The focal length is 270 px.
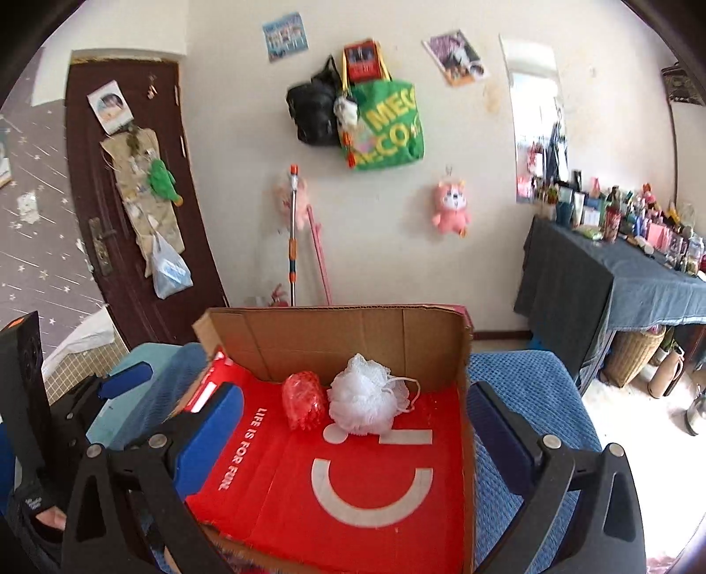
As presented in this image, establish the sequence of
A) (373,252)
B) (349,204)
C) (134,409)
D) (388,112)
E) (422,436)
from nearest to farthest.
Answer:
(422,436)
(134,409)
(388,112)
(349,204)
(373,252)

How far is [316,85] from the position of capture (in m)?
0.785

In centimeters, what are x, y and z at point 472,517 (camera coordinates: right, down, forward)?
(9.4, 16.7, 15.1)

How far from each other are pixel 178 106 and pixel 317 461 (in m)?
1.863

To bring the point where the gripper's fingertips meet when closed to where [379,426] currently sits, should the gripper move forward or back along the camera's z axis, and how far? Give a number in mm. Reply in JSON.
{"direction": "forward", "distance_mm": 160}

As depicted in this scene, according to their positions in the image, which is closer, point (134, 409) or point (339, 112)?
point (134, 409)

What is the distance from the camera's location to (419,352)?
0.321m

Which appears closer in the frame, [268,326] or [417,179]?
[268,326]

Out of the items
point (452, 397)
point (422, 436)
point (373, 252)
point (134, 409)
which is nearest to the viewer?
point (422, 436)

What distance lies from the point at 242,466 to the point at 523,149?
1.448m

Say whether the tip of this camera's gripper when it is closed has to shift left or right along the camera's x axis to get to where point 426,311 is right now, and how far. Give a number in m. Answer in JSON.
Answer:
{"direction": "right", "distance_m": 0.078}

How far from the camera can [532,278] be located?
3.545 feet

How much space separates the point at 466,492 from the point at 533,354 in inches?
11.12

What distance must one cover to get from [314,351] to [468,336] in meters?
0.197

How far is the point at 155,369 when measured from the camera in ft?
1.567

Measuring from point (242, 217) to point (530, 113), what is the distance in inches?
62.79

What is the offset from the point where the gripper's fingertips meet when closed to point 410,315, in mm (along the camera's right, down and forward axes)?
(62, -26, 168)

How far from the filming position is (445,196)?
105.3cm

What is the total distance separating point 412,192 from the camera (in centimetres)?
114.3

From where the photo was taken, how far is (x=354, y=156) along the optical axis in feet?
3.213

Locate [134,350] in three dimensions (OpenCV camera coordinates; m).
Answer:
(-0.596, 0.119, 0.552)

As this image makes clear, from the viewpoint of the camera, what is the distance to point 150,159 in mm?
928

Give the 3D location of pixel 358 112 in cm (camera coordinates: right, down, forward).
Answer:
(1.9, -75.0, 85.2)

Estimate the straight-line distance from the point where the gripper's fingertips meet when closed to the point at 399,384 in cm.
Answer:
21.3

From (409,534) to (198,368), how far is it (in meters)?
0.456

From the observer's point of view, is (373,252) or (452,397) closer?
(452,397)

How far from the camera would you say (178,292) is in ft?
4.228
